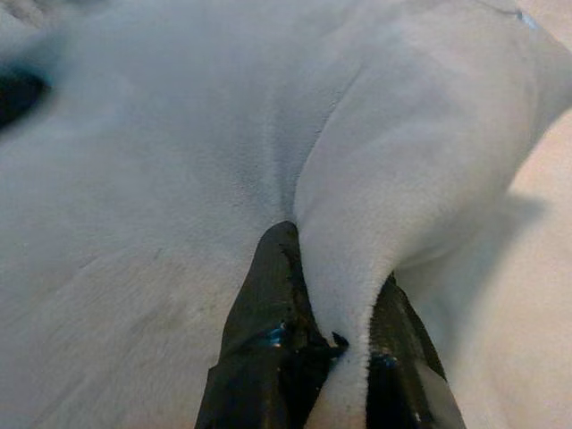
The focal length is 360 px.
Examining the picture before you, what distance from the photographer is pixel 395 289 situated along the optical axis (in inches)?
2.52

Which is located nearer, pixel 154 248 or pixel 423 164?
pixel 423 164

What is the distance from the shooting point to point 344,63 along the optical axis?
0.104 meters

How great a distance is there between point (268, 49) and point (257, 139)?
0.031 m

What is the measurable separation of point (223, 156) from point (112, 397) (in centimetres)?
6.8

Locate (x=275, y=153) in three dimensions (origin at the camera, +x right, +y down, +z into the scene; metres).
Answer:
(-0.003, -0.017, 0.105)

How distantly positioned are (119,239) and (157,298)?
0.074ft

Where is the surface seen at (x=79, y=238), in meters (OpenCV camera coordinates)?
(-0.056, 0.007, 0.098)

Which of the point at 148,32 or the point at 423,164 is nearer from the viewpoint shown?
the point at 423,164

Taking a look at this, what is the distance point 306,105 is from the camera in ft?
0.343

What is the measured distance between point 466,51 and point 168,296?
0.345 feet

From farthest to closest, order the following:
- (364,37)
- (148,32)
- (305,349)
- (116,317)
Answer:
(148,32), (364,37), (116,317), (305,349)

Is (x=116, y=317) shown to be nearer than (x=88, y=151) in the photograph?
Yes

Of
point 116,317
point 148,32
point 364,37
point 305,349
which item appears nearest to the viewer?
point 305,349

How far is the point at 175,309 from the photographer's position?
0.087 meters

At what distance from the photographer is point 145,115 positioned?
119 millimetres

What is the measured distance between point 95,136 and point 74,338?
0.065 m

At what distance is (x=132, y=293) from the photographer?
0.089 metres

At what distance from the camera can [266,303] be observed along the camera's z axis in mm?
63

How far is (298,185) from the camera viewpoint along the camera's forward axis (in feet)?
0.307

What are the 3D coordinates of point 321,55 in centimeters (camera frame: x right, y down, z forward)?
(1.1, -4.7, 10.9)

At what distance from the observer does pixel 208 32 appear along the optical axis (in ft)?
0.399

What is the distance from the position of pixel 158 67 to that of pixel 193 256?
0.069 meters
